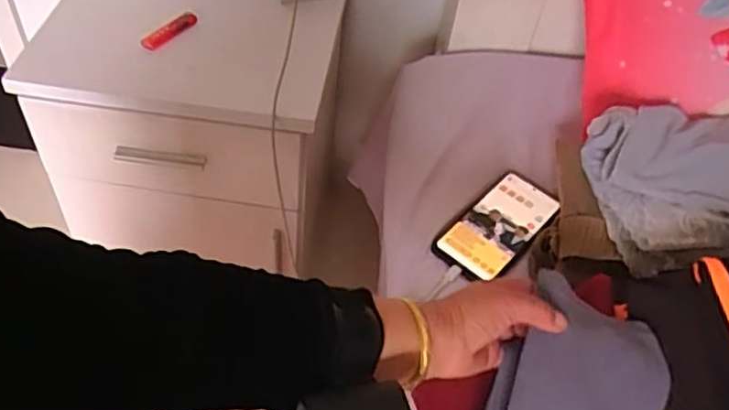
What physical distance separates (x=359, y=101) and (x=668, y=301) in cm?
82.1

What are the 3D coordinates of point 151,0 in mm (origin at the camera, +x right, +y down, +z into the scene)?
(-315, -302, 941)

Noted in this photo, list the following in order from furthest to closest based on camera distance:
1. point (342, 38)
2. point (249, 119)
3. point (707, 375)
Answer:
point (342, 38), point (249, 119), point (707, 375)

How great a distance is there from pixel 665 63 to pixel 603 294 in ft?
0.925

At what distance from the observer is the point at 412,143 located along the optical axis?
33.28 inches

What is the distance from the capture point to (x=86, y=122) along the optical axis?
0.800 meters

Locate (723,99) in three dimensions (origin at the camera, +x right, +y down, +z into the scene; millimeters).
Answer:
(373, -110, 745)

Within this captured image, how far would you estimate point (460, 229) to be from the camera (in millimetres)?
749

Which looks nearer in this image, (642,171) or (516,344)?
(516,344)

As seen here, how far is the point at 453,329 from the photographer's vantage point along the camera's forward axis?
1.563ft

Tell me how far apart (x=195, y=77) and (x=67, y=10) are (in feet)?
0.822

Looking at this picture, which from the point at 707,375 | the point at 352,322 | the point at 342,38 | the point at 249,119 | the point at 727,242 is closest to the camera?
the point at 352,322

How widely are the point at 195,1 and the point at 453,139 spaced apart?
0.407 m

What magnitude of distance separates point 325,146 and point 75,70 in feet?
1.943

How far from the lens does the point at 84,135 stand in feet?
2.683

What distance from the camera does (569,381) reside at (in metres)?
0.535

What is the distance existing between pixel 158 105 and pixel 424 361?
485 mm

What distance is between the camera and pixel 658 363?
1.789 feet

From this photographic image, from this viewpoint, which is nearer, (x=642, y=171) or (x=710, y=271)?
(x=710, y=271)

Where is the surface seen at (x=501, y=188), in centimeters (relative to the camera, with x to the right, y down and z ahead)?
(15.7, -1.9, 79.3)

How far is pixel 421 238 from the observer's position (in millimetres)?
747

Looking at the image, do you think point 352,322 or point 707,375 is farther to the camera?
point 707,375

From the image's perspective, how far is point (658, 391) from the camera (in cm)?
54.0
